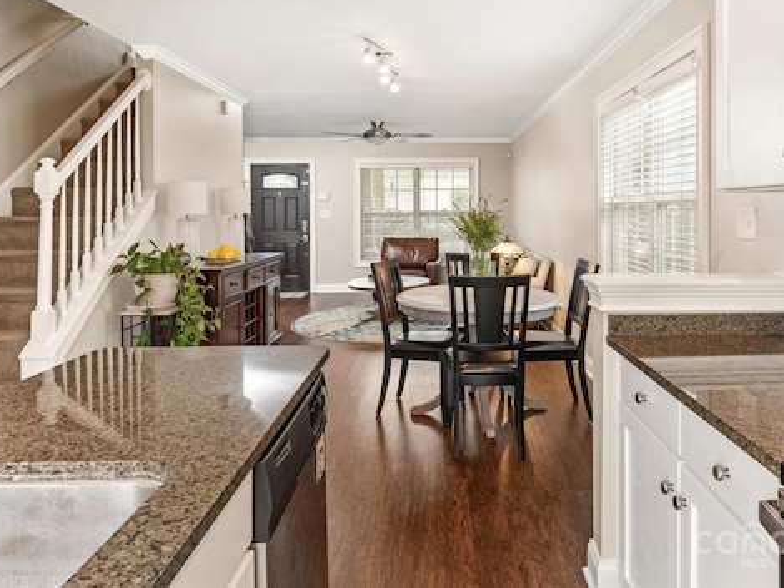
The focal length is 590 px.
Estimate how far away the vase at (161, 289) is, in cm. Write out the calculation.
Endpoints: (161, 273), (161, 309)
Real size ≈ 22.2 cm
Size in the image = 309 - 273 = 36 px
Distance = focal length · real size / size in the image = 590 · 22.2 / 36 = 363.8 cm
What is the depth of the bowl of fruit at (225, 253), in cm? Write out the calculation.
Endpoints: (203, 258), (241, 252)
Real size ≈ 29.6 cm
Size in the image = √((241 - 203)² + (258 - 252)²) = 38 px
Distance = focal length · real size / size in the image = 590 · 29.6 / 38 = 459.6 cm
